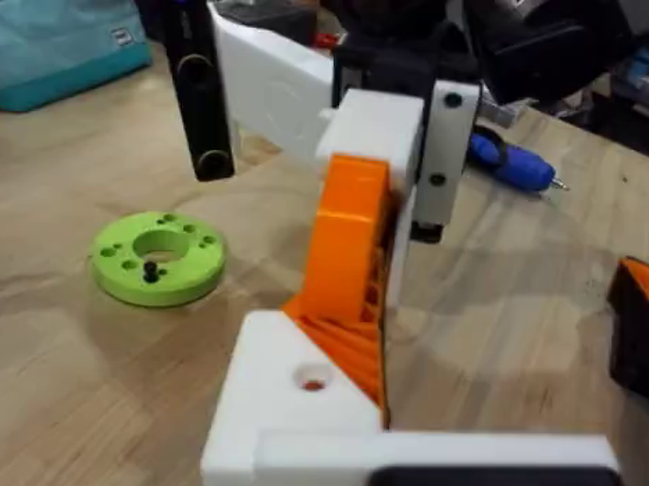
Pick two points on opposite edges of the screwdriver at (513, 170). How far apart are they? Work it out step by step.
Actual size ≈ 4.5 cm
Edge pixels: (507, 182), (525, 149)
Apparent size = √((525 − 507)² + (182 − 149)²) = 38 px
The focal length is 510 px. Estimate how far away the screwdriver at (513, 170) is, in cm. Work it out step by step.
Depth = focal length × actual size / apparent size = 510 × 4.5 / 38 = 60.4 cm
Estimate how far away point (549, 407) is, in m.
0.372
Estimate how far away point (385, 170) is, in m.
0.152
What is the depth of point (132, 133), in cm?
50.5
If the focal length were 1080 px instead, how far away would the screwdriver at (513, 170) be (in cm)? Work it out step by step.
Depth = focal length × actual size / apparent size = 1080 × 4.5 / 38 = 127.9 cm
